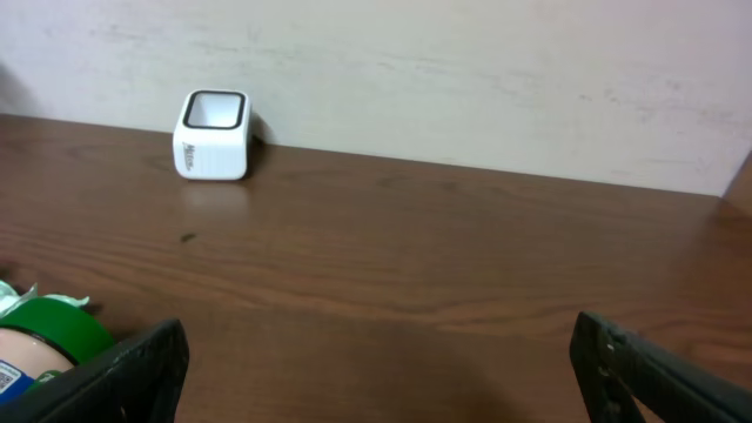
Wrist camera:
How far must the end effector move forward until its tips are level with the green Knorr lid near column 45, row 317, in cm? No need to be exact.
That'd be 10 cm.

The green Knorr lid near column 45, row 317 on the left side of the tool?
Yes.

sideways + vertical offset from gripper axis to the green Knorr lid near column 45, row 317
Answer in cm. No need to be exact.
Shift 18 cm left and 7 cm down.

